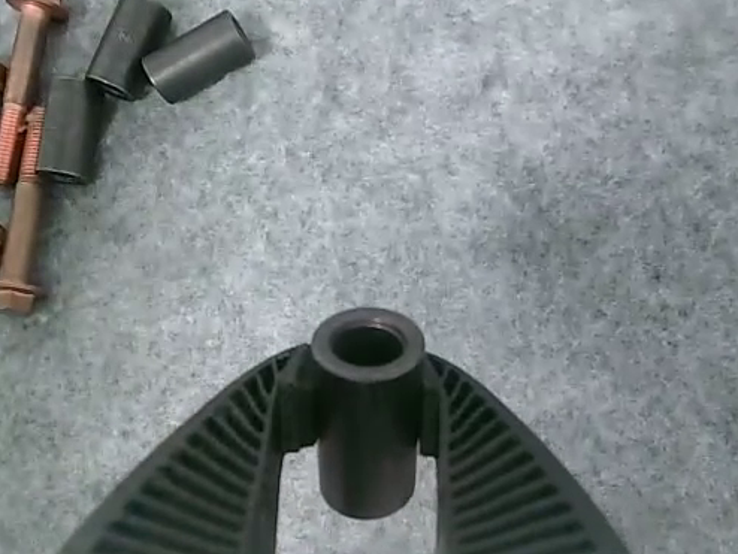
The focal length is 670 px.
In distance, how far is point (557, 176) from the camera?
0.690ft

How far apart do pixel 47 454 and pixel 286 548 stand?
8.8 cm

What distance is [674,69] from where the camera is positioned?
0.207 m

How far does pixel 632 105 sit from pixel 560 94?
22mm

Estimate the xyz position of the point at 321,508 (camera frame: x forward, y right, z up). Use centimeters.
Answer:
(21.2, -1.4, -7.2)

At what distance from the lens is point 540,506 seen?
3.53 inches

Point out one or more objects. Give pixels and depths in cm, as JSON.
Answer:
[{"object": "bolts", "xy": [18, 123], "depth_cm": 24.6}, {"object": "black sleeve", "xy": [366, 414], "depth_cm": 11.7}]

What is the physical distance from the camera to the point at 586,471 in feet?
0.646

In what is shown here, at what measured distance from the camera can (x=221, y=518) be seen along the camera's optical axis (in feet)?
0.291

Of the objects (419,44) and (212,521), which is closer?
(212,521)

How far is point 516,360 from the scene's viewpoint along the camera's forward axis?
20.5 cm

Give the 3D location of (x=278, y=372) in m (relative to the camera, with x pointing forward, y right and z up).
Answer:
(0.123, -0.016, -0.017)

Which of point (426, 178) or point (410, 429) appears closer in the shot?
point (410, 429)

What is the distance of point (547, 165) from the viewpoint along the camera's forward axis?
21.1 centimetres

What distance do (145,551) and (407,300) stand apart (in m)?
0.141

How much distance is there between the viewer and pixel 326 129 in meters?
0.229

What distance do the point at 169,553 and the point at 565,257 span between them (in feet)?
0.509

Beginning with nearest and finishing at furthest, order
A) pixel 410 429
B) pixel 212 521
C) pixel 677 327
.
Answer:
pixel 212 521 < pixel 410 429 < pixel 677 327
